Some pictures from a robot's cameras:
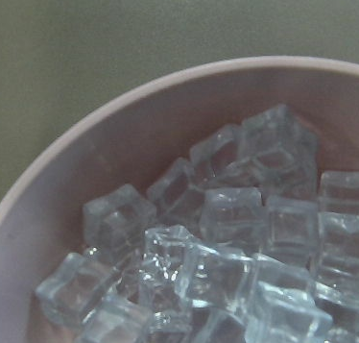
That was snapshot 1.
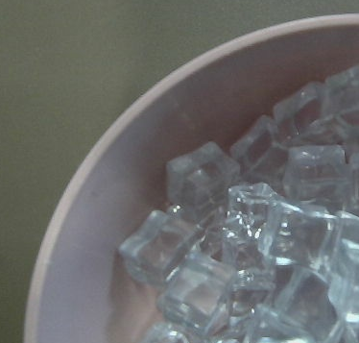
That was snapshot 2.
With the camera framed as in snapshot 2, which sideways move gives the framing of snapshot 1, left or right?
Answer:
right
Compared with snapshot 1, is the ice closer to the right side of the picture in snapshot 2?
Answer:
yes
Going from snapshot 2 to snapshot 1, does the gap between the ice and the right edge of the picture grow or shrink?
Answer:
grow
